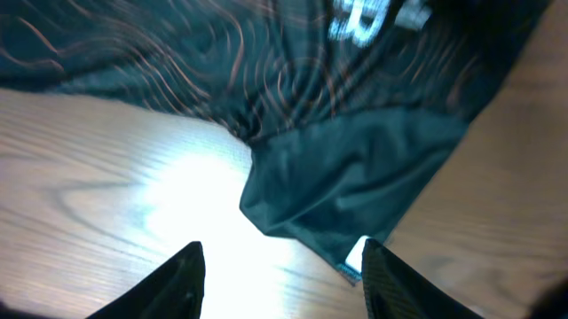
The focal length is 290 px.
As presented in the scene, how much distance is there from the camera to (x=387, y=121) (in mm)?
288

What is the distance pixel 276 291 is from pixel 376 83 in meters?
0.25

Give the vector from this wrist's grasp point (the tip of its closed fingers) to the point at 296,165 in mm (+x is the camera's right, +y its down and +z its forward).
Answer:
(16, -27, 205)

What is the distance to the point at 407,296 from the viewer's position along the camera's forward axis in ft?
0.20

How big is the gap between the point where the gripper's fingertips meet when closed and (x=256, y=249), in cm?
24.0

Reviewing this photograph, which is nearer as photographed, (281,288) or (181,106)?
(181,106)

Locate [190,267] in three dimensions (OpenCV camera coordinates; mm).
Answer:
(-25, 30, 80)

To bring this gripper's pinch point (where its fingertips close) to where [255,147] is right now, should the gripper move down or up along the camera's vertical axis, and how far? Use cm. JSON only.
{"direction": "up", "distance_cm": 4.6}

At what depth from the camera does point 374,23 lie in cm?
27.0

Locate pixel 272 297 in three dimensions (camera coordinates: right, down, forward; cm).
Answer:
(-1.1, 16.4, 33.7)

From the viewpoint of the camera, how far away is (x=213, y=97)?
28.8 centimetres

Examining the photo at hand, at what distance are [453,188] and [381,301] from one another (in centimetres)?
27.0

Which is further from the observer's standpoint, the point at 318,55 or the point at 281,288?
the point at 281,288

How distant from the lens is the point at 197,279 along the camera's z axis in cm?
8.8

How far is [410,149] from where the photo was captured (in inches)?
11.61

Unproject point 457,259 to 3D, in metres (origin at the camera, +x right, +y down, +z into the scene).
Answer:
(0.198, 0.114, 0.321)

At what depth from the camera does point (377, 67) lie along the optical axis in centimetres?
27.8

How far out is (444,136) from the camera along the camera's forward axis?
0.29 meters

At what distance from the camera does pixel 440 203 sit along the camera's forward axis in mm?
307

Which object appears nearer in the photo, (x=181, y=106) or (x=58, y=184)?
(x=181, y=106)

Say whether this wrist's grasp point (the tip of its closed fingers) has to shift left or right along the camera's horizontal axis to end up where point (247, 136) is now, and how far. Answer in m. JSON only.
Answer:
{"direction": "left", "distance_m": 0.035}

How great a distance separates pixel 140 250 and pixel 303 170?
20.7 cm

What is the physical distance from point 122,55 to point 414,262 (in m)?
0.38

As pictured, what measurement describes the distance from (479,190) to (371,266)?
28.4cm

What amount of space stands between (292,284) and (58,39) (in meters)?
0.35
